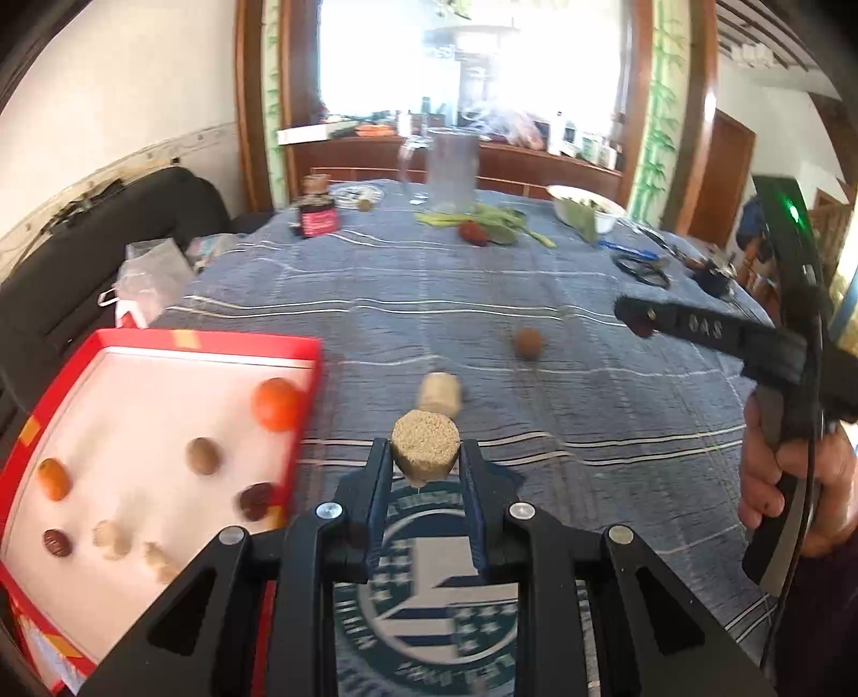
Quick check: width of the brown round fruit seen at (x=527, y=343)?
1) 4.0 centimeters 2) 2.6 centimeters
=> 2
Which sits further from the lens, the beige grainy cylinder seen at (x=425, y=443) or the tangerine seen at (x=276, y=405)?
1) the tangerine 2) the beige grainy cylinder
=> 1
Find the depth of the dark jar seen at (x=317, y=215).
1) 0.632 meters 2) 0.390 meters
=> 2
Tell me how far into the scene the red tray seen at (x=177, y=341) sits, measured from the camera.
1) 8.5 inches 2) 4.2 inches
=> 1
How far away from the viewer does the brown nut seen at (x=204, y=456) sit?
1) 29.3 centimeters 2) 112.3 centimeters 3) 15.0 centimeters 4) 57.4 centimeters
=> 3
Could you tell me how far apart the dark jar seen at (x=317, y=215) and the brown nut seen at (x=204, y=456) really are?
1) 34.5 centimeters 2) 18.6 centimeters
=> 1
